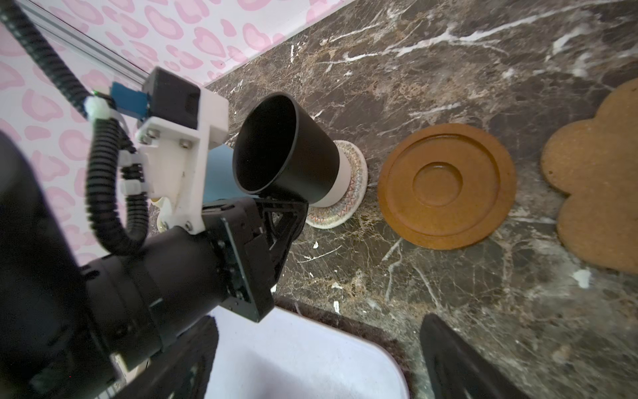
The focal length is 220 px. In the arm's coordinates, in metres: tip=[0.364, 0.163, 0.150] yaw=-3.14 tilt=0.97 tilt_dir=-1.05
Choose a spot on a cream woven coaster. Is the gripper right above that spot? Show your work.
Cream woven coaster: pixel (349, 193)
Going straight down, the gripper lands at: (406, 302)
Error right in the image ≈ -0.048 m
Error up in the image ≈ 0.107 m
Image right, in the arm's axes = (cos(yaw), sin(yaw)) = (cos(-3.14), sin(-3.14)) = (-1.000, -0.002)
Image up, in the arm's axes = (-sin(yaw), cos(yaw)) = (0.002, -1.000)
Move = error right × image right + error up × image up = -0.048 × (-1.000, -0.002) + 0.107 × (0.002, -1.000) = (0.048, -0.107) m
Target = tip + move = (0.364, 0.163) + (0.048, -0.107) = (0.412, 0.056) m
Distance to move = √(0.048² + (-0.107)²) = 0.117 m
Lined up (within 0.02 m)? 0.117 ≥ 0.02, so no
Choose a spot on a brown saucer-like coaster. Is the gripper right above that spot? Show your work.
Brown saucer-like coaster: pixel (446, 186)
Going straight down, the gripper lands at: (406, 302)
Error right in the image ≈ 0.049 m
Error up in the image ≈ 0.091 m
Image right, in the arm's axes = (cos(yaw), sin(yaw)) = (cos(-3.14), sin(-3.14)) = (-1.000, -0.002)
Image up, in the arm's axes = (-sin(yaw), cos(yaw)) = (0.002, -1.000)
Move = error right × image right + error up × image up = 0.049 × (-1.000, -0.002) + 0.091 × (0.002, -1.000) = (-0.049, -0.091) m
Target = tip + move = (0.364, 0.163) + (-0.049, -0.091) = (0.315, 0.072) m
Distance to move = √((-0.049)² + (-0.091)²) = 0.103 m
Lined up (within 0.02 m)? 0.103 ≥ 0.02, so no
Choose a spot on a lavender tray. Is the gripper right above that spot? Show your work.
Lavender tray: pixel (293, 358)
Going straight down, the gripper lands at: (406, 302)
Error right in the image ≈ -0.131 m
Error up in the image ≈ -0.059 m
Image right, in the arm's axes = (cos(yaw), sin(yaw)) = (cos(-3.14), sin(-3.14)) = (-1.000, -0.002)
Image up, in the arm's axes = (-sin(yaw), cos(yaw)) = (0.002, -1.000)
Move = error right × image right + error up × image up = -0.131 × (-1.000, -0.002) + (-0.059) × (0.002, -1.000) = (0.131, 0.059) m
Target = tip + move = (0.364, 0.163) + (0.131, 0.059) = (0.495, 0.222) m
Distance to move = √(0.131² + 0.059²) = 0.144 m
Lined up (within 0.02 m)? 0.144 ≥ 0.02, so no
